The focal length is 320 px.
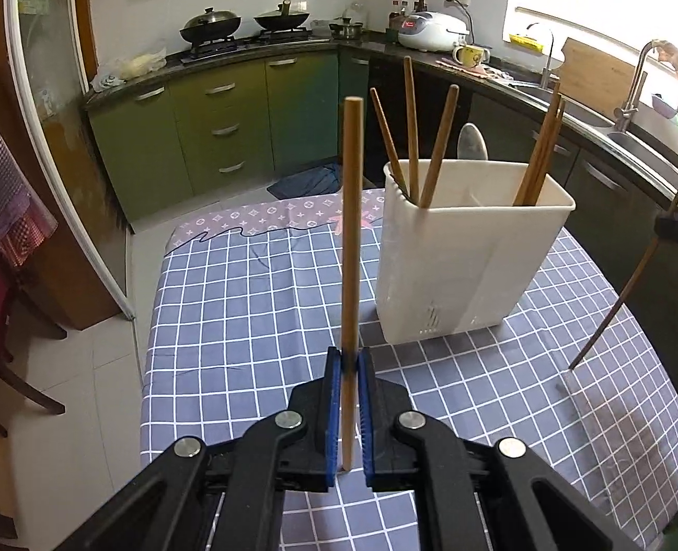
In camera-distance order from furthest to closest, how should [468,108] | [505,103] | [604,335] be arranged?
[468,108] → [505,103] → [604,335]

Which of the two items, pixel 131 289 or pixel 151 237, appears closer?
pixel 131 289

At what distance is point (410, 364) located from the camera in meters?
0.28

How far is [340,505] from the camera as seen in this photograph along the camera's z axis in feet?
0.64

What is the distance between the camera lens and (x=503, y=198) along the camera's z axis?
0.800ft

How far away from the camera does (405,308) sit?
246mm

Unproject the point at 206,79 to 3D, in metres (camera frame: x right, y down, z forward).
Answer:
(-0.609, -0.895, 1.180)

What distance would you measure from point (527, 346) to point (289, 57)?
1.57 meters

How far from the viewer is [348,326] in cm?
11.9

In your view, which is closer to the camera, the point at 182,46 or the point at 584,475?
the point at 584,475

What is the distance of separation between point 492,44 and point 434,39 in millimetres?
316

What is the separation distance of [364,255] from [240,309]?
0.15 meters

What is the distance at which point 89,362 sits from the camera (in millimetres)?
1003

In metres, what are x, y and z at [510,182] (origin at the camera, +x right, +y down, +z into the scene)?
(0.143, -0.079, 0.235)

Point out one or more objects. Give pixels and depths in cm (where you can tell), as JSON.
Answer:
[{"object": "light wooden chopstick", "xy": [352, 219]}, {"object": "checked tablecloth", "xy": [246, 302], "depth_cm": 32.7}, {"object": "white utensil holder", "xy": [471, 255], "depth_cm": 20.9}]

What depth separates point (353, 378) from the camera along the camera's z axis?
117 millimetres

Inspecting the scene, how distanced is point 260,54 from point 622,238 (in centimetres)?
157.8

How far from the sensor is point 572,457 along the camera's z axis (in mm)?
201
